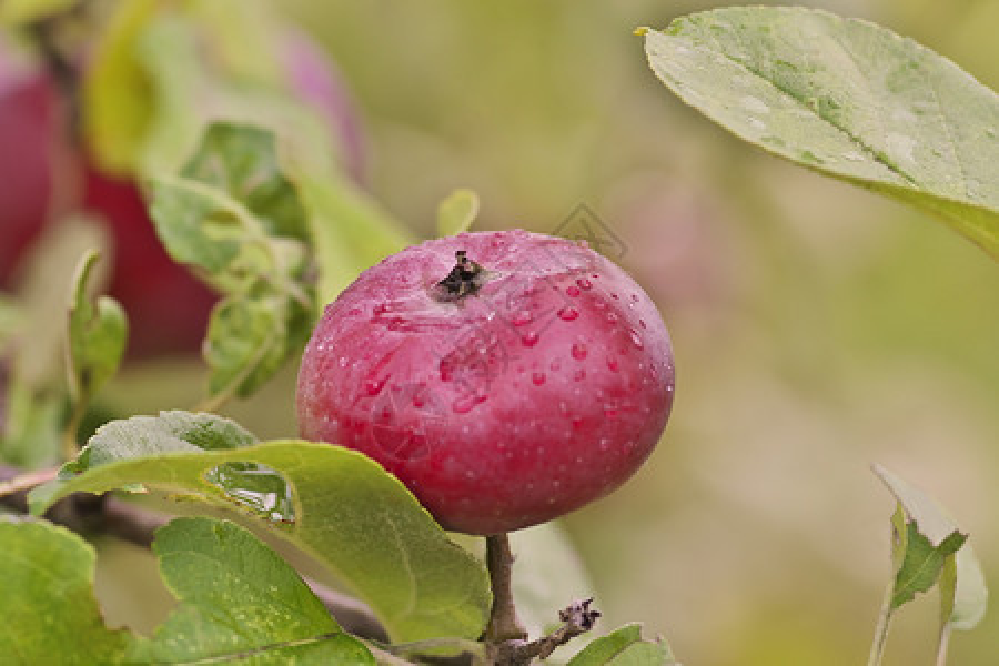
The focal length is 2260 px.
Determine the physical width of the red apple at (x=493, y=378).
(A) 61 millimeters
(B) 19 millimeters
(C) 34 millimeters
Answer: A
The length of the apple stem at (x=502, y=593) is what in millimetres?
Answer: 18 millimeters
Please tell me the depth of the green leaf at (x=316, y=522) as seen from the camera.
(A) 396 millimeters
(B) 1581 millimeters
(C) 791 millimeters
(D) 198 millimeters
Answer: A
